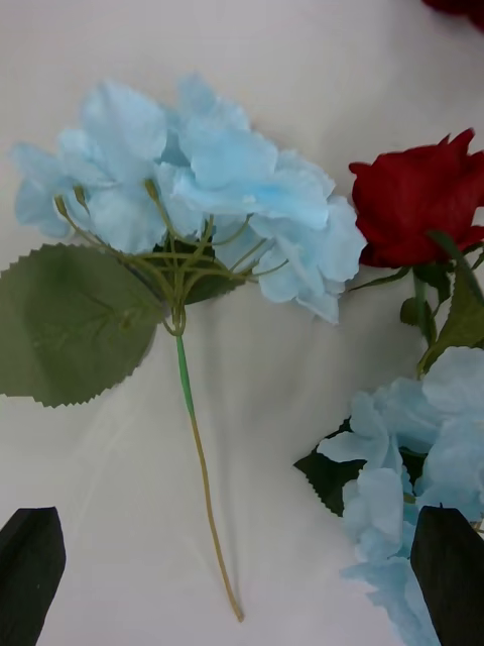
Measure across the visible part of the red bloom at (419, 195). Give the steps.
True span: about 6.1 cm
Endpoints: (413, 148), (429, 263)
Span in the image = sqrt((429 - 413)^2 + (263 - 148)^2) = 116 px
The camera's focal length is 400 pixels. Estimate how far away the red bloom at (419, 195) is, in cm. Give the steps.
Distance = focal length * true span / span in the image = 400 * 6.1 / 116 = 21.0 cm
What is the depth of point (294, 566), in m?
0.26
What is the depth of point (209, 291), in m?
0.23
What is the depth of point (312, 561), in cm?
26.1
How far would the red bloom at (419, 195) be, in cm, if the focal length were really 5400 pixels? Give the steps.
Distance = focal length * true span / span in the image = 5400 * 6.1 / 116 = 284.0 cm
